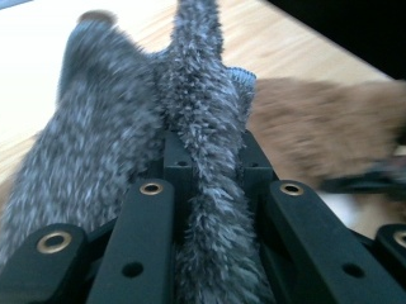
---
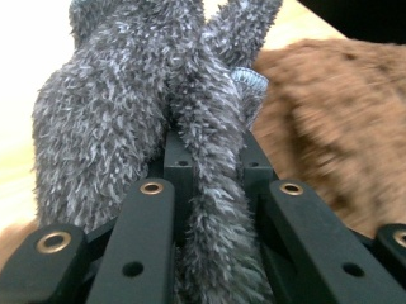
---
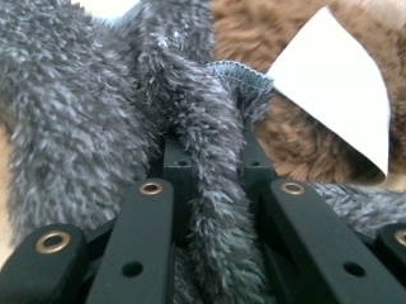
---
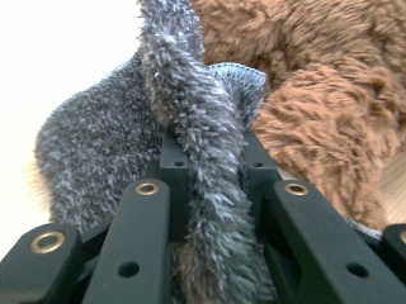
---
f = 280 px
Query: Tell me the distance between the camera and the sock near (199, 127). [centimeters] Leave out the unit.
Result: 9.2
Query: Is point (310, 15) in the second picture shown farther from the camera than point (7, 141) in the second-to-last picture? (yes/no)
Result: Yes.
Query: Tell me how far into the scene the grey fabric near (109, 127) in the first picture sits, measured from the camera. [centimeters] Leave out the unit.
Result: 11.2
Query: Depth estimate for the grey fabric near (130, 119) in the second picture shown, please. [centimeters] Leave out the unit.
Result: 9.6
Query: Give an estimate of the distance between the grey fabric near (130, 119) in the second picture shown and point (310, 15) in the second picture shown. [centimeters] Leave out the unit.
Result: 46.8
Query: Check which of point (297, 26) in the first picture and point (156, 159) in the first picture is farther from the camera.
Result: point (297, 26) in the first picture
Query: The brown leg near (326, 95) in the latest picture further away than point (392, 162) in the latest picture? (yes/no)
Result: No.
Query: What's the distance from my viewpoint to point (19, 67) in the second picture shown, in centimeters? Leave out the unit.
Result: 24.1
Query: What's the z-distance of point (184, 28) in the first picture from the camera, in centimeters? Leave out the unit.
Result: 10.9
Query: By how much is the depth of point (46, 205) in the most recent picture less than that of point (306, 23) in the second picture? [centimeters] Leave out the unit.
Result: 29.4
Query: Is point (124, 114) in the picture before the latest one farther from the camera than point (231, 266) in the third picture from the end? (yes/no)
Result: Yes.
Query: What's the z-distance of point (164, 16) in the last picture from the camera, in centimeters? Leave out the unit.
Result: 11.4
